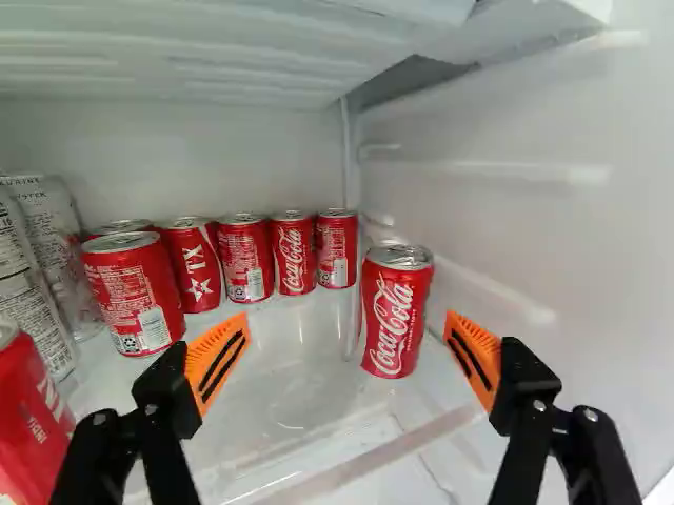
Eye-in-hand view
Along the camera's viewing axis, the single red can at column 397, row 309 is 0.176 meters out.
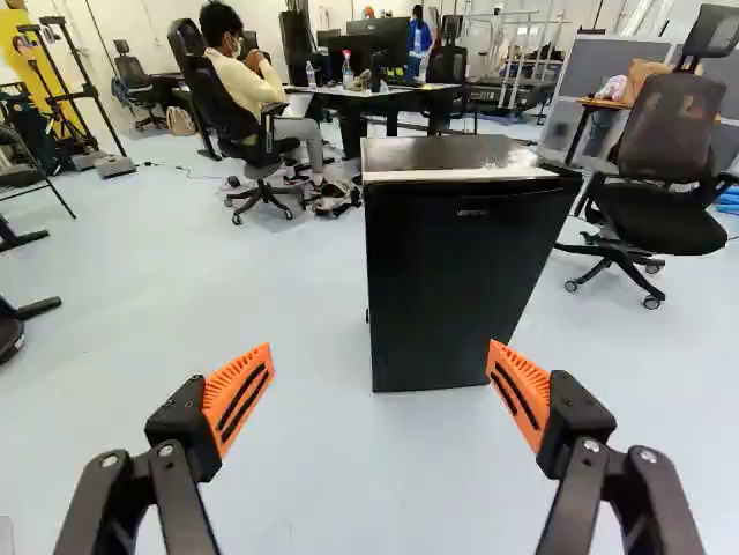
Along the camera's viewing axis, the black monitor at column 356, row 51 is 2.037 meters out.
